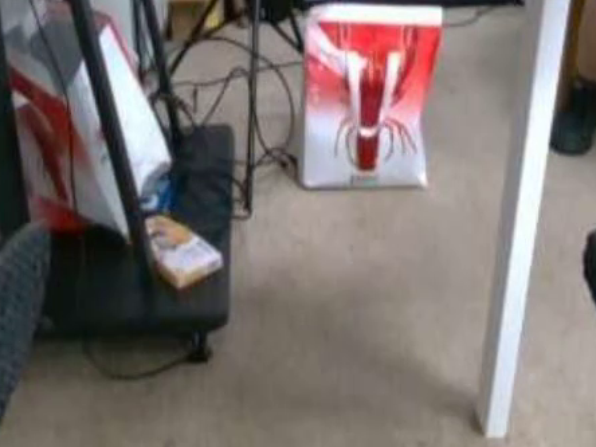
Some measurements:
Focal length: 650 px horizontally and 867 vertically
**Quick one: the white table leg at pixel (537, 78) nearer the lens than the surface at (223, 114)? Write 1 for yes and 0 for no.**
1

